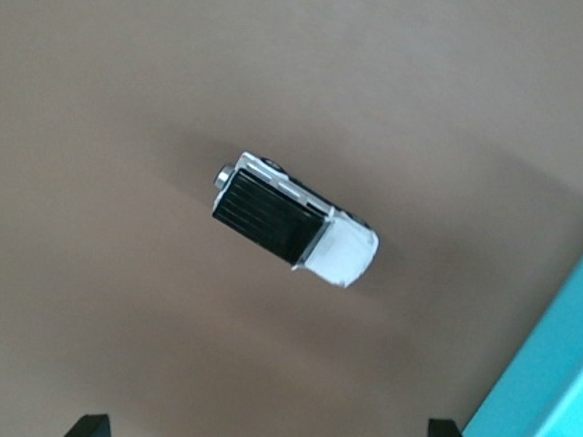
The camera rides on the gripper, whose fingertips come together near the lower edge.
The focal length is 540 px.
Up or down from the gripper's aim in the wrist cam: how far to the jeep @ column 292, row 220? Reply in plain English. Moving 0.046 metres up aligns it.
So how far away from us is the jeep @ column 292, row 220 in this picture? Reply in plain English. That's 0.375 metres.
